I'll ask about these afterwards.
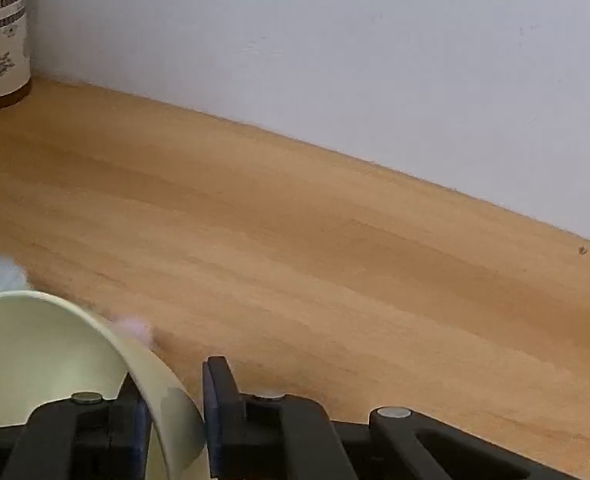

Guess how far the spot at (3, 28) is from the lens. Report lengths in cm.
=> 39.3
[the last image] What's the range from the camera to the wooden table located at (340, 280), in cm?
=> 34.3
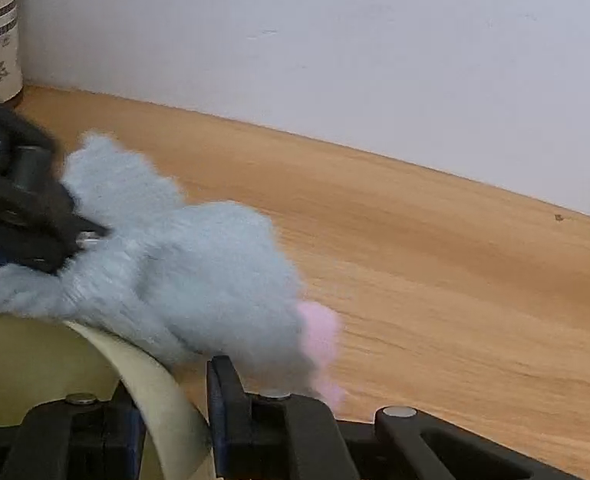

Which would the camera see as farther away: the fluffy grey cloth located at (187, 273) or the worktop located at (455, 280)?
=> worktop
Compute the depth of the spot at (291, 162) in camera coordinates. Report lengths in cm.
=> 43.8
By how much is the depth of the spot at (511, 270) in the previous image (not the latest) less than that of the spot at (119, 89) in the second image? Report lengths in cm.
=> 10.8
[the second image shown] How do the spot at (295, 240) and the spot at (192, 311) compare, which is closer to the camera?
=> spot at (192, 311)
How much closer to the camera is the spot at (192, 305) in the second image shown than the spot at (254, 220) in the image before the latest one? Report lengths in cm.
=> 22.7
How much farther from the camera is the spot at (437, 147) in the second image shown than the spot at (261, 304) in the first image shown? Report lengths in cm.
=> 12.1
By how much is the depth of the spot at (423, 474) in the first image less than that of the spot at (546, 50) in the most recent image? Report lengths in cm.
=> 29.5
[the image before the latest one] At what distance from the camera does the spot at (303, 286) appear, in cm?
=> 33.7
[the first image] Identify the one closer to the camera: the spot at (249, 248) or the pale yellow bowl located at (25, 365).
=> pale yellow bowl located at (25, 365)
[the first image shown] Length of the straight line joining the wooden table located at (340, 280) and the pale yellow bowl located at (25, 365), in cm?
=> 21.9
